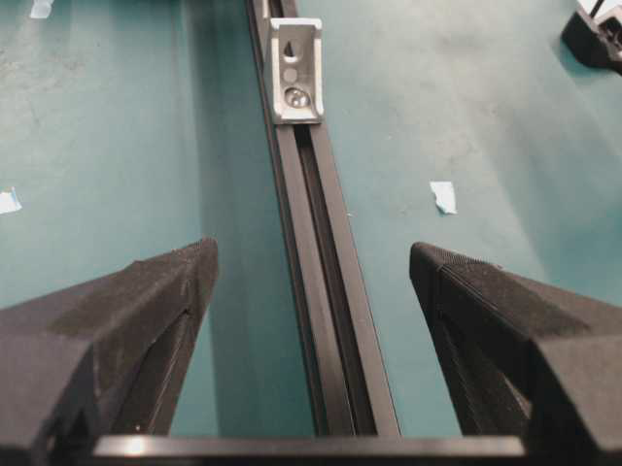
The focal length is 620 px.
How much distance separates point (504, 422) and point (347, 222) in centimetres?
10.2

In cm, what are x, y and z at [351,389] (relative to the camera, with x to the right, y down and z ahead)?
(1.4, 4.6, 17.5)

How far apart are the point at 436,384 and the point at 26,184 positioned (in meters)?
0.174

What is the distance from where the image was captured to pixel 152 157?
10.30 inches

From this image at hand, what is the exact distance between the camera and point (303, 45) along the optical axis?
0.773 feet

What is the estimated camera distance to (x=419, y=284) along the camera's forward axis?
0.519 ft

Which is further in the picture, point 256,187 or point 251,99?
point 251,99

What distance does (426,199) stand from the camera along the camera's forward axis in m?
0.272

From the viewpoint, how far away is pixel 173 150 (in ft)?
0.872

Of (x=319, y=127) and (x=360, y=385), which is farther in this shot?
(x=319, y=127)

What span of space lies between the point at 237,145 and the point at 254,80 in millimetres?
45

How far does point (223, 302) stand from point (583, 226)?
165 mm

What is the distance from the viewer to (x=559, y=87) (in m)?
0.336

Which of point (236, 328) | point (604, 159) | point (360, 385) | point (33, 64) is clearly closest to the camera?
point (360, 385)

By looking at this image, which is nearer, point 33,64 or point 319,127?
point 319,127

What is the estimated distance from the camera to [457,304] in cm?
12.6

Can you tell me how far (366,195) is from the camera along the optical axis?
269 mm

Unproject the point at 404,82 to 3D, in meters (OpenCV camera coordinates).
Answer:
(0.053, -0.076, 0.320)

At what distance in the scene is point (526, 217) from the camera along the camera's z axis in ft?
0.897

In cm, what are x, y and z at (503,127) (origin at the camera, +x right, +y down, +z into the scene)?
(10.1, -5.1, 30.9)

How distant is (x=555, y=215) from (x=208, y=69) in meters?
0.176

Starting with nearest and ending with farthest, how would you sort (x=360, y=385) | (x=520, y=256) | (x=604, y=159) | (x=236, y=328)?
1. (x=360, y=385)
2. (x=236, y=328)
3. (x=520, y=256)
4. (x=604, y=159)

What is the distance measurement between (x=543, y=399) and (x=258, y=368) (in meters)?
0.135
